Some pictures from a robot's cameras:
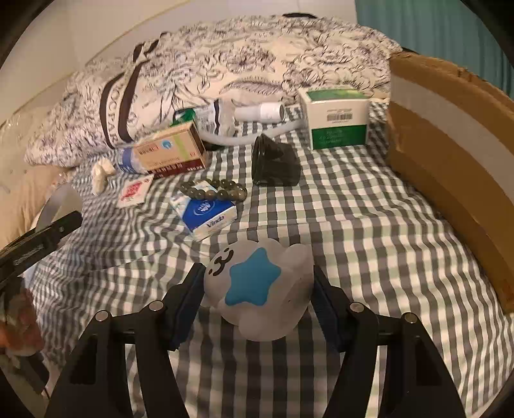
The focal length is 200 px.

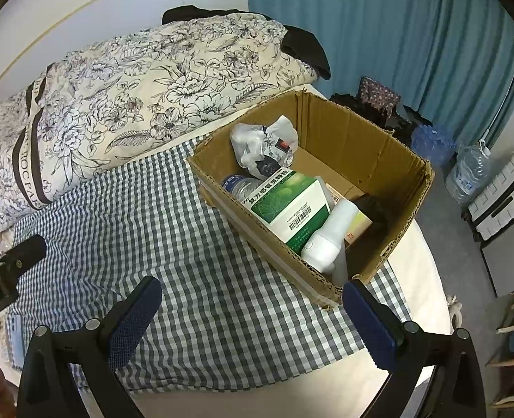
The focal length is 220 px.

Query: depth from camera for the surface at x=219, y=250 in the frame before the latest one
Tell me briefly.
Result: It's about 0.178 m away.
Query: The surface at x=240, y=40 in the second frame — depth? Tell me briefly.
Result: 0.526 m or so.
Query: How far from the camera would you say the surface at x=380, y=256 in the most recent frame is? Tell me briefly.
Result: Around 0.183 m.
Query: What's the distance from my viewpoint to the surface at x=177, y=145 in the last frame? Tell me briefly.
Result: It's roughly 0.507 m from the lens.
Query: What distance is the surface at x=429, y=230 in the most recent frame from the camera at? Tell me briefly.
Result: It's roughly 0.966 m from the lens.
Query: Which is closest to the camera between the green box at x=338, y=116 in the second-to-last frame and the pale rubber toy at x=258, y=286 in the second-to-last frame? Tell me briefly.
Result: The nearer one is the pale rubber toy.
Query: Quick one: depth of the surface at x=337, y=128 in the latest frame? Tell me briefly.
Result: The depth is 0.337 m.
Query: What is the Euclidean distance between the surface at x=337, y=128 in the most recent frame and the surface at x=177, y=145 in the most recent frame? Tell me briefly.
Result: Roughly 0.381 m in a straight line.
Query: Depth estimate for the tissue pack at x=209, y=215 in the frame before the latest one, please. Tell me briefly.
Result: That's 0.186 m.
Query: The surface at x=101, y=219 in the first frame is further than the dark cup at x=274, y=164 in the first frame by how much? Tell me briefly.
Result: About 0.040 m further away.
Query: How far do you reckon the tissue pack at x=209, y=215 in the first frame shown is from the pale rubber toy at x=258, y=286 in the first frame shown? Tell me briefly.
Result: Looks like 0.114 m.
